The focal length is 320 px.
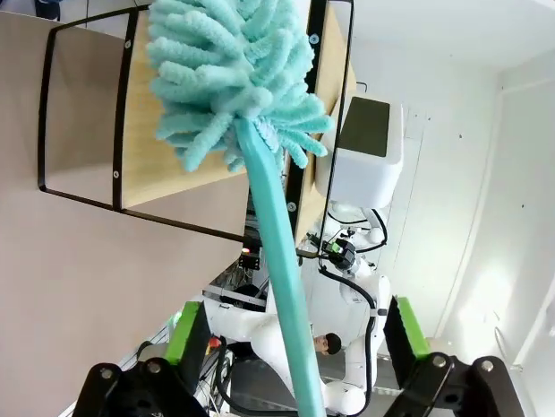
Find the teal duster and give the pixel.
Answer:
(234, 73)

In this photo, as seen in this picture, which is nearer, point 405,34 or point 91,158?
point 91,158

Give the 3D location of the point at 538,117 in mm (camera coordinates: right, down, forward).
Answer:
(2200, -780, 2029)

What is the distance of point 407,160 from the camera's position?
11.399ft

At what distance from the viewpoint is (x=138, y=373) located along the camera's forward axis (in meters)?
0.090

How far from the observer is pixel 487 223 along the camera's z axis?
3007mm

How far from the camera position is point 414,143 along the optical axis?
11.170ft

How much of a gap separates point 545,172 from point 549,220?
394mm

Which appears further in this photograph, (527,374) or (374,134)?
(527,374)

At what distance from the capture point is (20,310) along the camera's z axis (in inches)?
12.93

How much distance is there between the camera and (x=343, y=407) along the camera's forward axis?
3.022ft

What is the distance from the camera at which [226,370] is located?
1.339 meters

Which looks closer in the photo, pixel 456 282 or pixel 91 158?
pixel 91 158

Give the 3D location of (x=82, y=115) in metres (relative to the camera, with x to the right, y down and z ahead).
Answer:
(-0.279, -0.134, 0.395)

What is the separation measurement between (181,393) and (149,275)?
0.613 meters

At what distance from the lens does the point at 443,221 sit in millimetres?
3473

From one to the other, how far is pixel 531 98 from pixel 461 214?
1.625 metres

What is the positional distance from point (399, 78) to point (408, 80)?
104mm
